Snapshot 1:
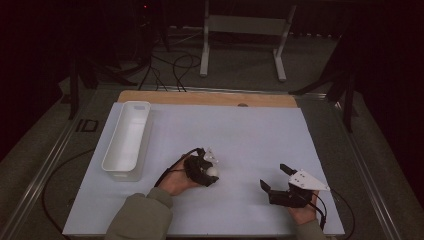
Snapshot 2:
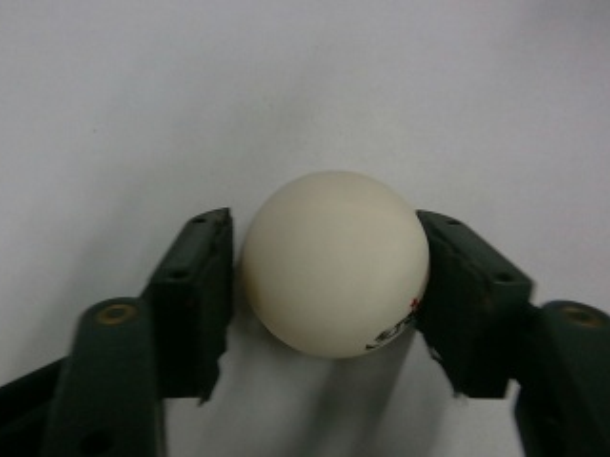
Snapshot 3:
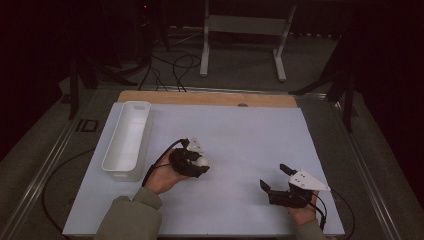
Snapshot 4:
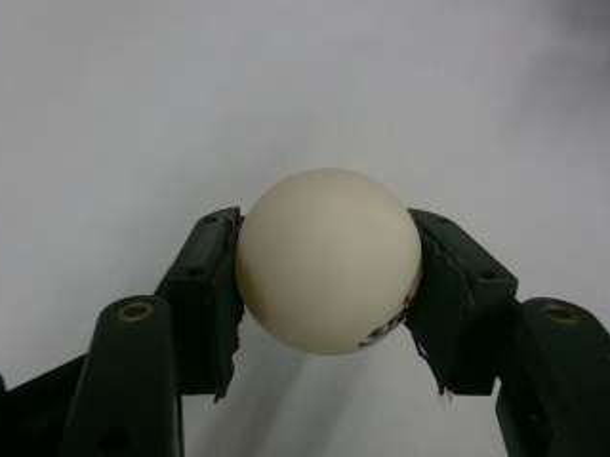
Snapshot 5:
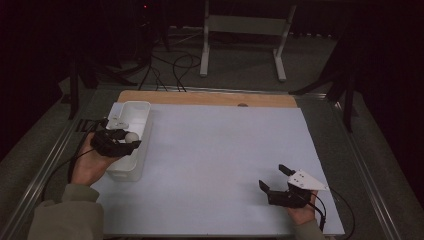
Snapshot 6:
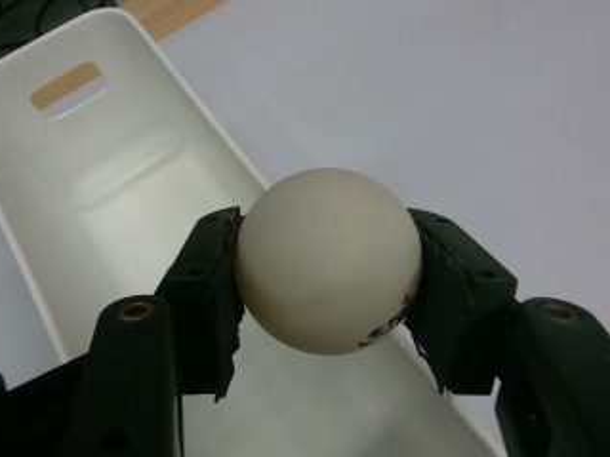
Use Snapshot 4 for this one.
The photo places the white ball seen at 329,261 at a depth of 0.069 m.
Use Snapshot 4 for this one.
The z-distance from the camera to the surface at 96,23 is 0.205 m.
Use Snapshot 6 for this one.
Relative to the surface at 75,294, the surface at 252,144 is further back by 0.088 m.
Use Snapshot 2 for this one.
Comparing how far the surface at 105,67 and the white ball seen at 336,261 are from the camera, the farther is the surface at 105,67.
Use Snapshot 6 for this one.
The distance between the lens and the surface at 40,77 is 0.210 m.
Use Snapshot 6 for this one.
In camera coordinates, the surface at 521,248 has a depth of 0.237 m.
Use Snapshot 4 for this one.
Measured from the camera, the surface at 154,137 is 0.181 m away.
